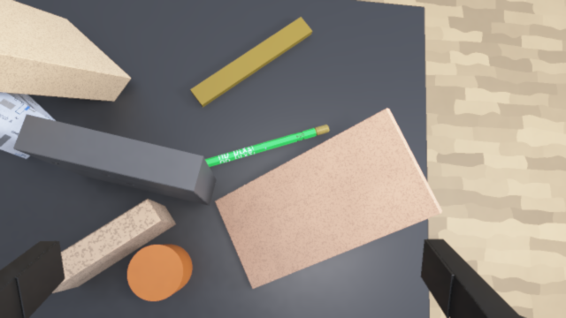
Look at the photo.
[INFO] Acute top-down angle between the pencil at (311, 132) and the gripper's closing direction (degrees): 17
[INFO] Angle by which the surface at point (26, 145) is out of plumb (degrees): 90
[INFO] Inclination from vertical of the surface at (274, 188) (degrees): 57
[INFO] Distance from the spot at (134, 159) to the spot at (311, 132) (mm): 170
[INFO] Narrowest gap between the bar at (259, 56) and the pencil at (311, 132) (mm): 50
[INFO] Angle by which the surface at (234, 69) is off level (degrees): 0
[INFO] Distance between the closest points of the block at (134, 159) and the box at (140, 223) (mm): 9
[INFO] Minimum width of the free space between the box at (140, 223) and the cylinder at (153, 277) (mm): 8
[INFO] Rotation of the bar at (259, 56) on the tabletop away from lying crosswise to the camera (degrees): 37
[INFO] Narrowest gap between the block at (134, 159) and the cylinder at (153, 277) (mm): 40
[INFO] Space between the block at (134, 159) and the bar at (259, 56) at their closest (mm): 64
